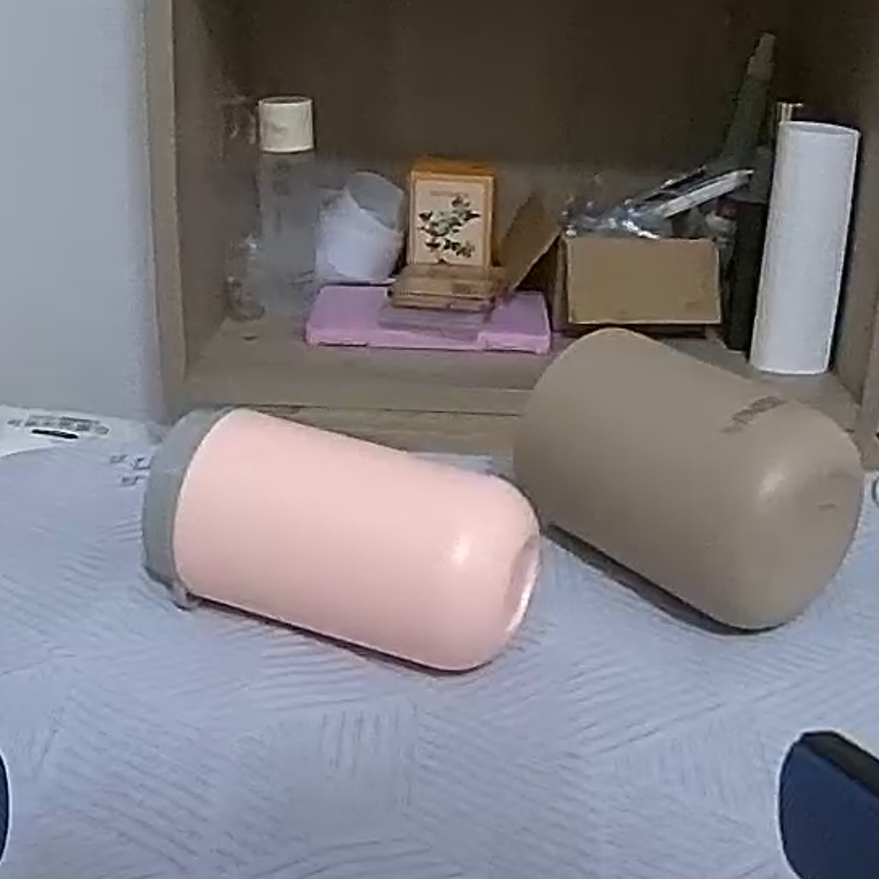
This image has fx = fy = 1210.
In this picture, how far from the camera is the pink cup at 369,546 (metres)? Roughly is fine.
0.35
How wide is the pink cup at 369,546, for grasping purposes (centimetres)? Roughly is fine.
6
